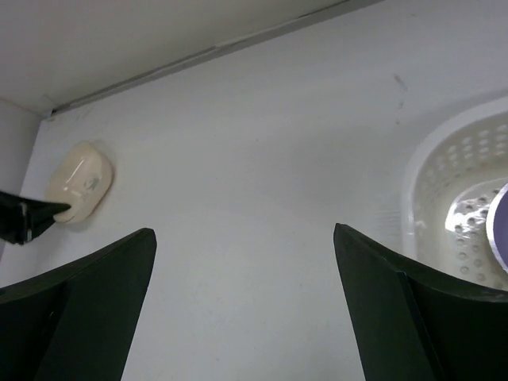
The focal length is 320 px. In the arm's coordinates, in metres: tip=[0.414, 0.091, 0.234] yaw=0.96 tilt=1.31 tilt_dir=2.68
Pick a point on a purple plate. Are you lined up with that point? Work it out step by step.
Purple plate: at (496, 224)
Spot straight below the gripper: (354, 278)
Offset right in the image ~ 0.118 m
Offset up in the image ~ 0.022 m
Image right, in the arm's axes = (cos(yaw), sin(yaw)) = (cos(0.96), sin(0.96)) = (0.574, 0.819)
Image up, in the arm's axes = (-sin(yaw), cos(yaw)) = (-0.819, 0.574)
Move = offset right * image right + offset up * image up = 0.118 * (0.574, 0.819) + 0.022 * (-0.819, 0.574) = (0.050, 0.109) m
Goal = tip + move = (0.414, 0.091) + (0.050, 0.109) = (0.464, 0.200) m
Length of the move = sqrt(0.050**2 + 0.109**2) = 0.120 m
Lined up (within 0.02 m)? 0.120 >= 0.02, so no
